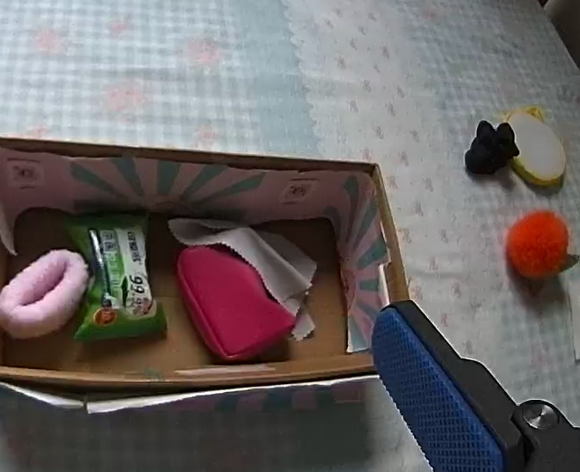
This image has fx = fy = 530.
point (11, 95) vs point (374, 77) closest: Point (11, 95)
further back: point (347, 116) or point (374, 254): Point (347, 116)
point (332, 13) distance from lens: 64.1 cm
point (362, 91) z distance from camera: 60.3 cm
